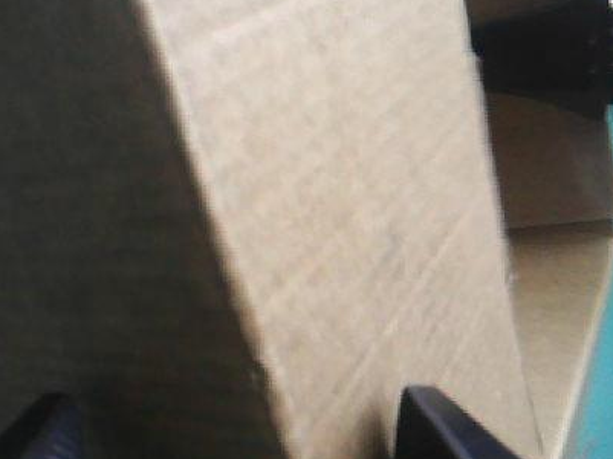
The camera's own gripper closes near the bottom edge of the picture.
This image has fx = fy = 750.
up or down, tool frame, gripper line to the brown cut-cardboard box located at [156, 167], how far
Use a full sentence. Viewed through the wrist-mounted camera, the brown cut-cardboard box located at [156, 167] is displaced vertically from the gripper's boresight by 4.8 cm up.
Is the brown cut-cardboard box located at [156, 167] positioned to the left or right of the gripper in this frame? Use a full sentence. Compared with the jaws, the brown cut-cardboard box located at [156, 167] is off to the left.
